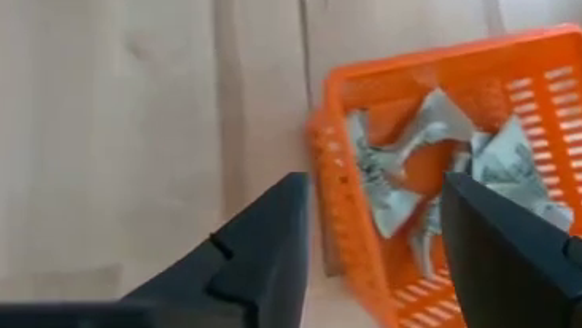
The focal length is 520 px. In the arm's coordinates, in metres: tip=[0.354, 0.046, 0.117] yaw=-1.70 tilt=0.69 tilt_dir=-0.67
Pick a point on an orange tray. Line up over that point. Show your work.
Orange tray: pixel (525, 74)
Going straight down, the gripper lands at: (245, 214)
Error right in the image ≈ 0.148 m
Error up in the image ≈ 0.076 m
Image right, in the arm's axes = (cos(yaw), sin(yaw)) = (cos(-1.70), sin(-1.70)) = (-0.129, -0.992)
Image up, in the arm's axes = (-sin(yaw), cos(yaw)) = (0.992, -0.129)
Move = error right × image right + error up × image up = 0.148 × (-0.129, -0.992) + 0.076 × (0.992, -0.129) = (0.056, -0.157) m
New position = tip + move = (0.354, 0.046) + (0.056, -0.157) = (0.410, -0.111) m
Length of the move = √(0.056² + (-0.157)²) = 0.167 m
Lined up already (within 0.02 m)? 0.167 ≥ 0.02, so no
